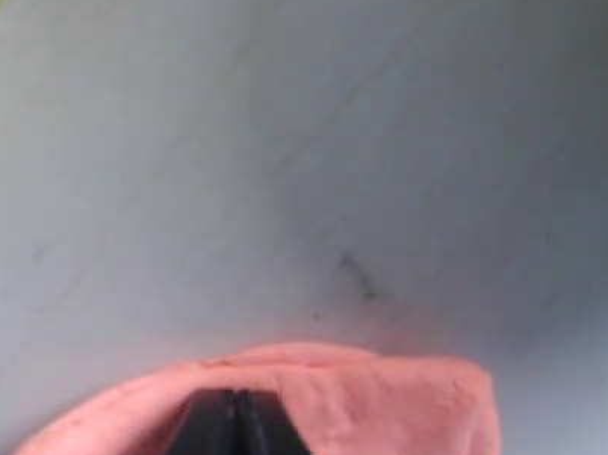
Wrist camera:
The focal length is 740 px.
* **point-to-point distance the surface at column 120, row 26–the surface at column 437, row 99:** 4.7 cm
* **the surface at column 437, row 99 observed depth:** 11.3 cm
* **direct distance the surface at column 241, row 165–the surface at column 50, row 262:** 3.0 cm
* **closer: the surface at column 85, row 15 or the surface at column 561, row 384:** The surface at column 85, row 15
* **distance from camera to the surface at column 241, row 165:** 10.6 cm
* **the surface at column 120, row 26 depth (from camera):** 9.6 cm
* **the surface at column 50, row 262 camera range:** 10.2 cm
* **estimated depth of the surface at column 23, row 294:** 10.2 cm
